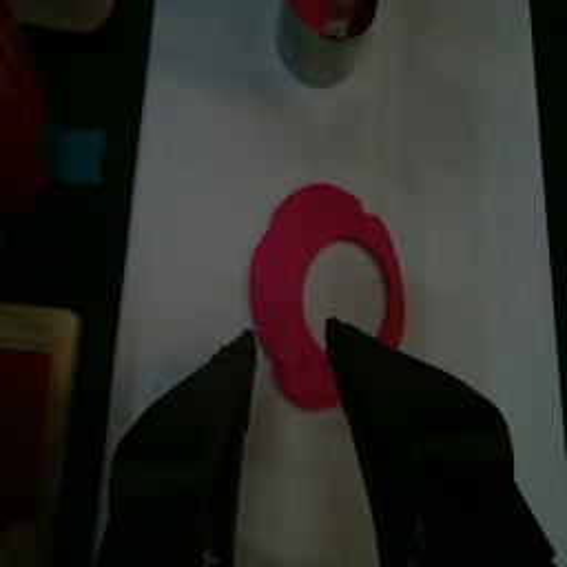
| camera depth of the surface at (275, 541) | 0.194 m |
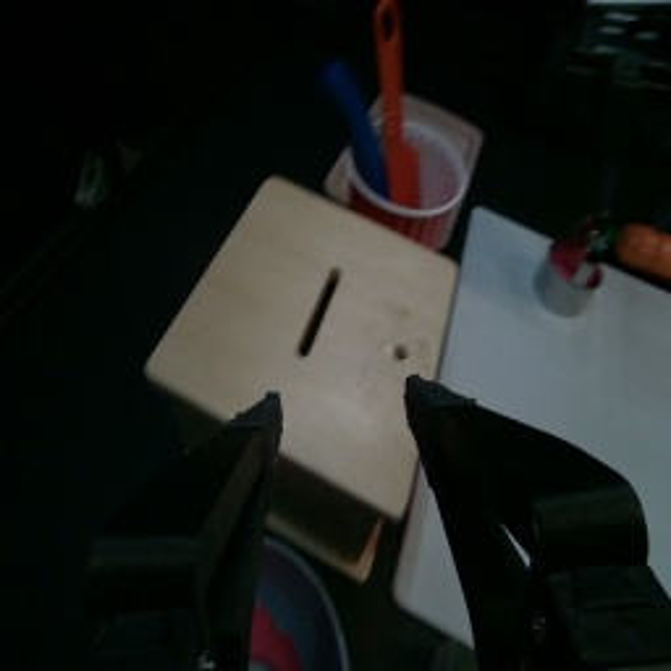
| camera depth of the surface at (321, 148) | 0.507 m |
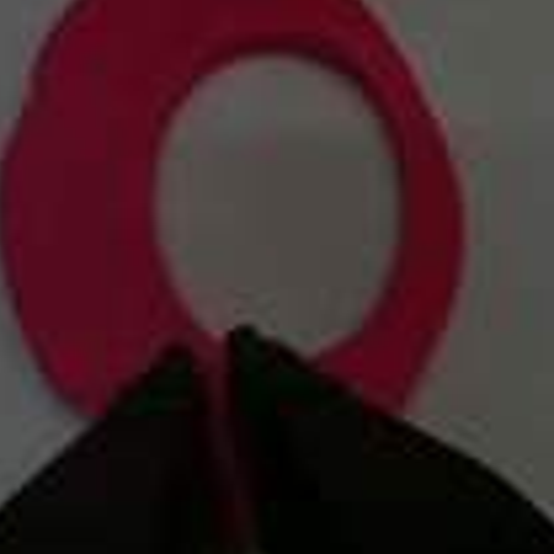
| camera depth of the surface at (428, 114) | 0.176 m |
